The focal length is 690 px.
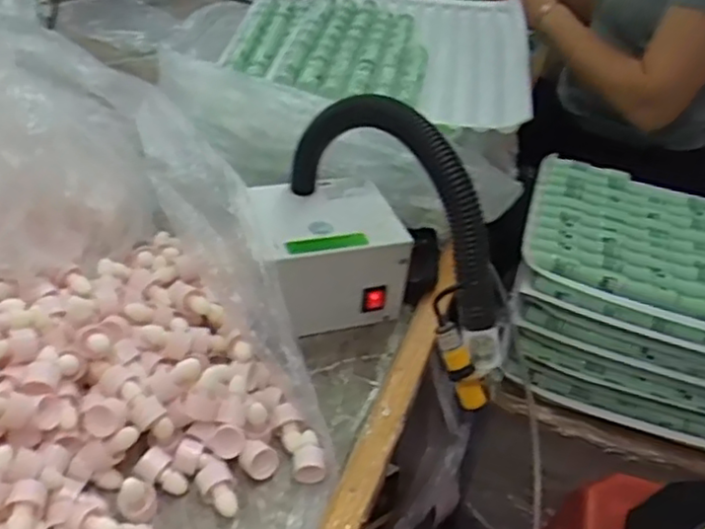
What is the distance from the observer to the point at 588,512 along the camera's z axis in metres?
0.77

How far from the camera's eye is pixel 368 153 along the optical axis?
29.02 inches

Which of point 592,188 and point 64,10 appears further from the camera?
point 64,10

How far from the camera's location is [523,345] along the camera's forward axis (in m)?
0.89

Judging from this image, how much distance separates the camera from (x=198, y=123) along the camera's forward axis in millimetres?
768

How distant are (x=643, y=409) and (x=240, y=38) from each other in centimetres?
72.7

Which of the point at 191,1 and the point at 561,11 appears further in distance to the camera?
the point at 191,1

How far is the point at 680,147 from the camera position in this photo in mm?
1155

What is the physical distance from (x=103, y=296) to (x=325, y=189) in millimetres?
253

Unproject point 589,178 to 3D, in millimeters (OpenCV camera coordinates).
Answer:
(348, -127, 1015)

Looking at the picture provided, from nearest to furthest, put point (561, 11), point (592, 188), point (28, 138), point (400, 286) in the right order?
point (28, 138)
point (400, 286)
point (592, 188)
point (561, 11)

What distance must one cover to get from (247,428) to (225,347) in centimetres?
8.3

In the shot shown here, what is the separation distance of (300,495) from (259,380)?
114 millimetres

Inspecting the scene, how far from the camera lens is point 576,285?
0.82 m

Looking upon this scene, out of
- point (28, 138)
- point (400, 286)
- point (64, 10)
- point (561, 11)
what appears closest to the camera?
point (28, 138)

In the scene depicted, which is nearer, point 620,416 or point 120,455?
point 120,455

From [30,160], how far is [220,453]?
0.27 m

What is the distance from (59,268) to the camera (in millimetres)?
619

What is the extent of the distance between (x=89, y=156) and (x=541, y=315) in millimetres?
545

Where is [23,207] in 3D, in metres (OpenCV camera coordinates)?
(-0.258, -0.044, 0.542)

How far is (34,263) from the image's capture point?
595 mm

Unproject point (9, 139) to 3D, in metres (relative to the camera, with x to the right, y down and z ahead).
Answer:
(-0.241, -0.088, 0.485)

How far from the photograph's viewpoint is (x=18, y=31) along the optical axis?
584 mm
